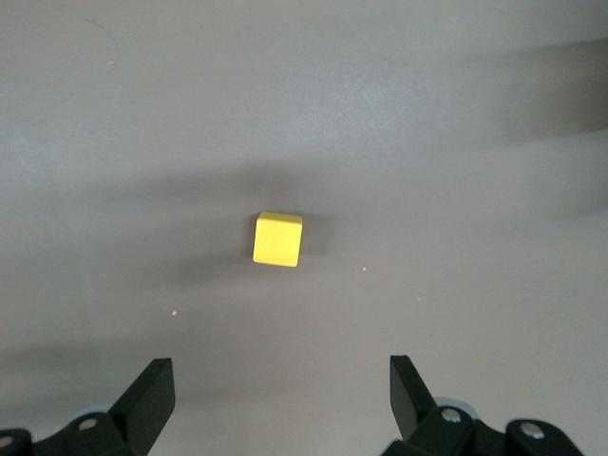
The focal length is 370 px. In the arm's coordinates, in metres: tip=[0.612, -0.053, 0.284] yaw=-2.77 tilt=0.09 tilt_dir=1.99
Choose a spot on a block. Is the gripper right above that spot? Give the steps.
Block: at (277, 230)
Where the gripper would land: (293, 239)
Error right in the image ≈ -0.016 m
Error up in the image ≈ 0.011 m
Image right, in the arm's axes = (cos(yaw), sin(yaw)) = (cos(-2.77), sin(-2.77)) = (-0.932, -0.363)
Image up, in the arm's axes = (-sin(yaw), cos(yaw)) = (0.363, -0.932)
Move = error right × image right + error up × image up = -0.016 × (-0.932, -0.363) + 0.011 × (0.363, -0.932) = (0.019, -0.004) m
New position = tip + move = (0.612, -0.053) + (0.019, -0.004) = (0.631, -0.057) m
Distance to move = √(0.019² + (-0.004)²) = 0.019 m
Lined up (within 0.02 m)? 0.019 < 0.02, so yes
